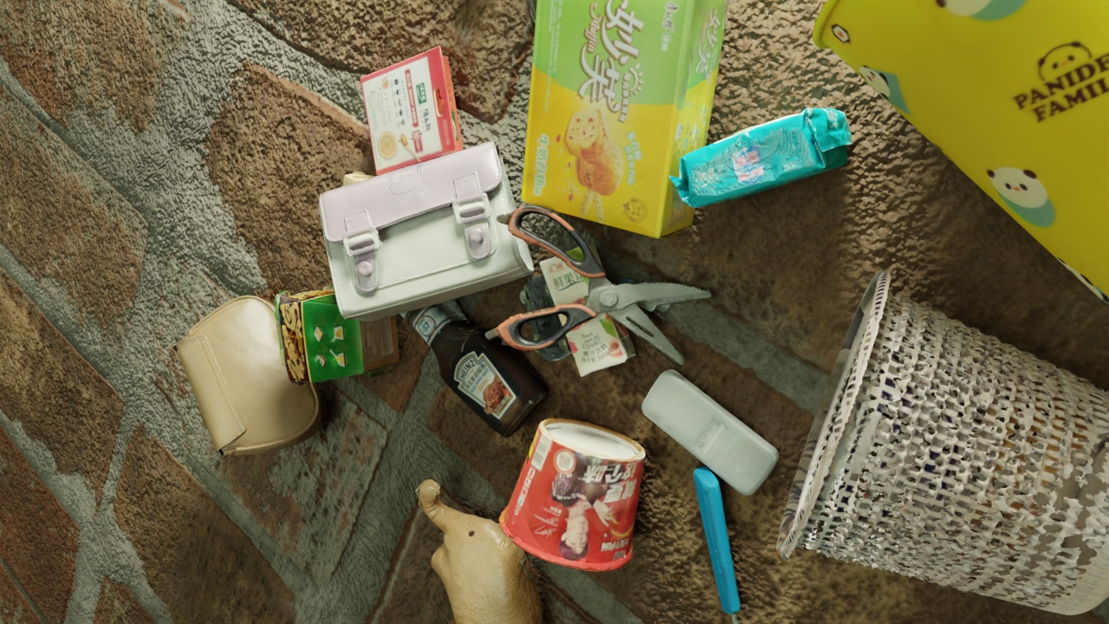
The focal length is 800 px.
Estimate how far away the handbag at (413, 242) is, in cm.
82.5
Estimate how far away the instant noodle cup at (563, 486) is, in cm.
78.4
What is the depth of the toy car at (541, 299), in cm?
83.0
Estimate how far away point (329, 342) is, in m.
0.908
